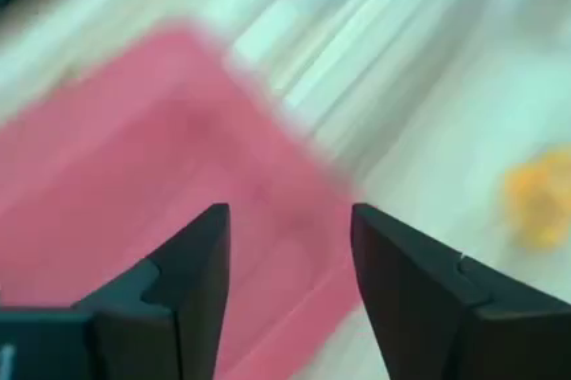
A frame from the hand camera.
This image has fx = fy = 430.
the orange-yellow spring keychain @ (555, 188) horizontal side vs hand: Right
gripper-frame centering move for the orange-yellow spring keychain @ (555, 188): Right by 0.215 metres; down by 0.080 metres
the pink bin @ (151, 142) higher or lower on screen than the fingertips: Higher
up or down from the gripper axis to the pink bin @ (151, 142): Down
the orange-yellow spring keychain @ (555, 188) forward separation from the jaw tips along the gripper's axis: 0.194 metres
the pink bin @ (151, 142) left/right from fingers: Left by 0.077 metres
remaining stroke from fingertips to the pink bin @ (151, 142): 0.167 metres
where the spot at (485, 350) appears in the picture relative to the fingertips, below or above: Below
